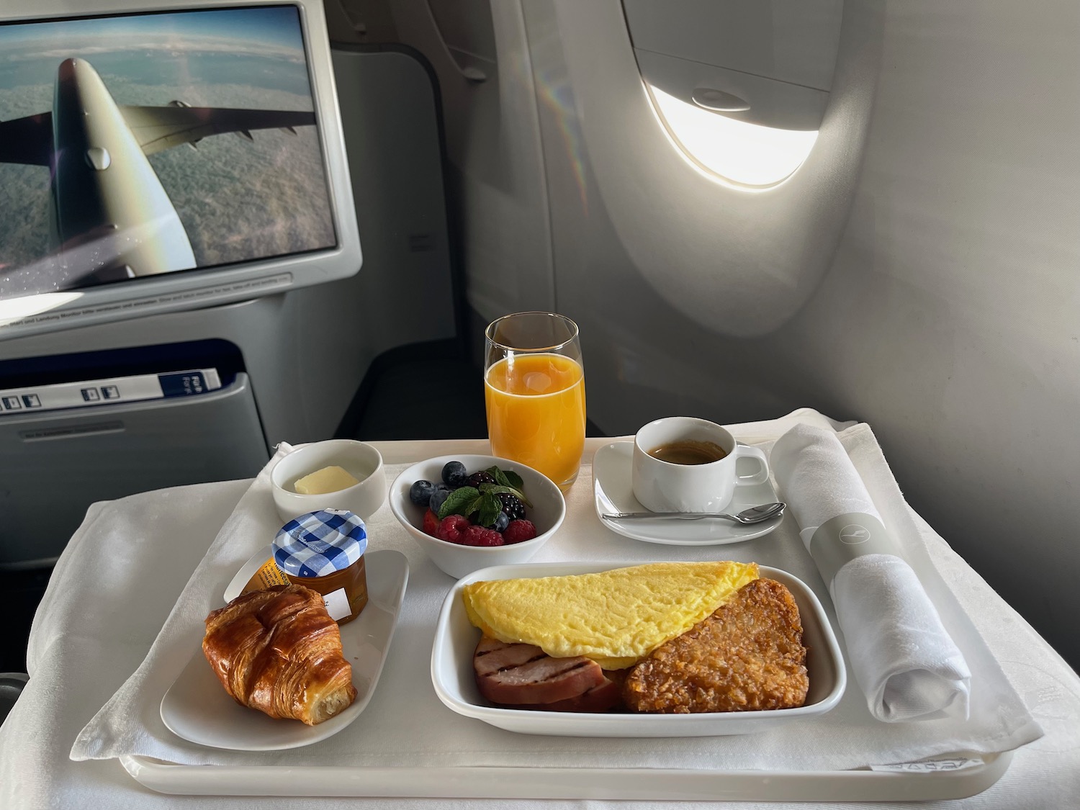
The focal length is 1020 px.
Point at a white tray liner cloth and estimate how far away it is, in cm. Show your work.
Pixel: (479, 742)
Edges: (142, 664), (1004, 677)
Size in the image = √((1004 − 142)² + (677 − 664)²) = 862 px
Real size ≈ 41.5 cm
Distance from the camera = focal length × real size ÷ size in the image = 1020 × 41.5 ÷ 862 = 49.1 cm
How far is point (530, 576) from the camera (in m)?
0.553
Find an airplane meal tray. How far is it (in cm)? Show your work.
Pixel: (528, 757)
Edges: (120, 757), (1008, 757)
Size in the image = 1008 − 120 = 888 px
Real size ≈ 41.0 cm
Distance from the camera = focal length × real size ÷ size in the image = 1020 × 41.0 ÷ 888 = 47.1 cm
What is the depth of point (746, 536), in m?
0.611
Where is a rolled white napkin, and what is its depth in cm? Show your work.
Pixel: (870, 585)
Edges: (792, 429), (937, 716)
Size in the image = √((937 − 792)² + (716 − 429)²) = 322 px
Real size ≈ 16.6 cm
Distance from the camera = focal length × real size ÷ size in the image = 1020 × 16.6 ÷ 322 = 52.6 cm
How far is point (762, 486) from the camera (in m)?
0.667
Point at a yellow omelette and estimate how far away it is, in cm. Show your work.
Pixel: (605, 607)
Edges: (471, 620), (756, 577)
Size in the image = √((756 − 471)² + (620 − 577)²) = 288 px
Real size ≈ 14.8 cm
Distance from the camera = focal length × real size ÷ size in the image = 1020 × 14.8 ÷ 288 = 52.4 cm
